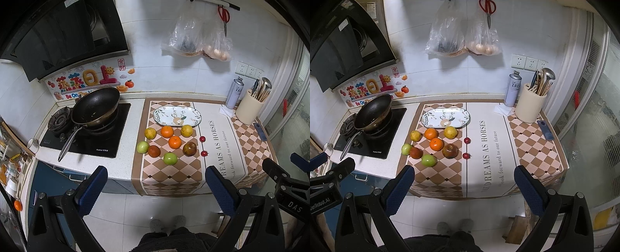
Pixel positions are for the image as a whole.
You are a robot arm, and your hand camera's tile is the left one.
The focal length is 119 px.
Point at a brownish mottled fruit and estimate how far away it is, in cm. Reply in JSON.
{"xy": [189, 148], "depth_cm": 49.4}
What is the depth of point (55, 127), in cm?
65.1
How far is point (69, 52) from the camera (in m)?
0.367
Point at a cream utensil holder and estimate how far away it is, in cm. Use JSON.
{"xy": [249, 109], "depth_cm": 55.1}
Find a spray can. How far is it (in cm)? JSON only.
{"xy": [234, 93], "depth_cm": 62.4}
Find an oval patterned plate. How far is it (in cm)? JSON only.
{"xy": [177, 116], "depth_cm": 67.8}
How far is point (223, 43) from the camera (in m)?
0.387
